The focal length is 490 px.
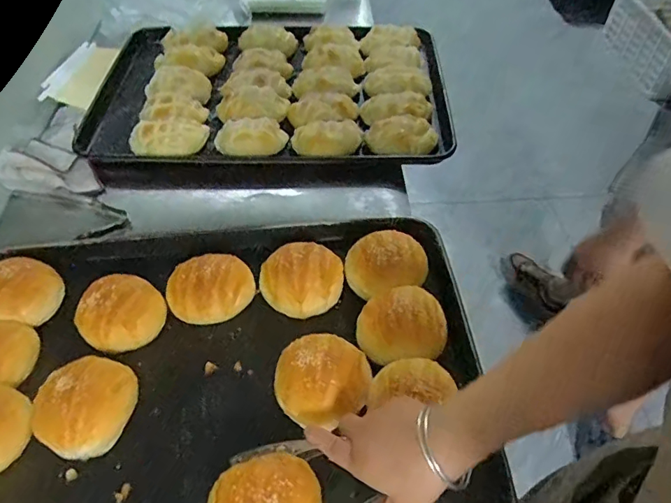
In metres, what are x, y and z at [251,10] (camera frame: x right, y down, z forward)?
(-0.174, -0.498, 1.017)

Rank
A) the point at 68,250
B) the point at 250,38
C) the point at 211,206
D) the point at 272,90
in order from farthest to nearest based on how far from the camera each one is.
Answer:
the point at 250,38 > the point at 272,90 > the point at 211,206 > the point at 68,250

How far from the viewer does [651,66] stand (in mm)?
2020

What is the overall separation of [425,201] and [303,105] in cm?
108.5

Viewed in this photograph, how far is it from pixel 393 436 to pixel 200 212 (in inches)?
16.88

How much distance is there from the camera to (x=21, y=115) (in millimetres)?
782

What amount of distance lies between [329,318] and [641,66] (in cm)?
211.0

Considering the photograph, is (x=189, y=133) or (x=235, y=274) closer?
(x=235, y=274)

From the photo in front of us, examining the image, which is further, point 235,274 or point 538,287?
point 538,287

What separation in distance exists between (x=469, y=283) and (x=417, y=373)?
123.9 cm

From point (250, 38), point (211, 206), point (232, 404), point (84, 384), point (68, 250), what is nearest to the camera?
point (84, 384)

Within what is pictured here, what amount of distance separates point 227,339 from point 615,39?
7.266 feet

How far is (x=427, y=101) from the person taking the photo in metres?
0.80

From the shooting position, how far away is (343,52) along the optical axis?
84.8 cm

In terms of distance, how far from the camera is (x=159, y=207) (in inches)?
27.07

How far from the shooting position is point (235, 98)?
30.06 inches

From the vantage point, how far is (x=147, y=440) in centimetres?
49.6

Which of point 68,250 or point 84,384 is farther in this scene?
point 68,250

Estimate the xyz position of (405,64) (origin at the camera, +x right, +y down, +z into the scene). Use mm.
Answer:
(120, -322, 846)

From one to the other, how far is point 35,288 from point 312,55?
558 millimetres

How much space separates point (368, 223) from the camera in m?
0.61

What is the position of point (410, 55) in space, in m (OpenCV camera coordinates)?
(0.130, -0.340, 0.853)

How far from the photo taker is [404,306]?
0.51 m
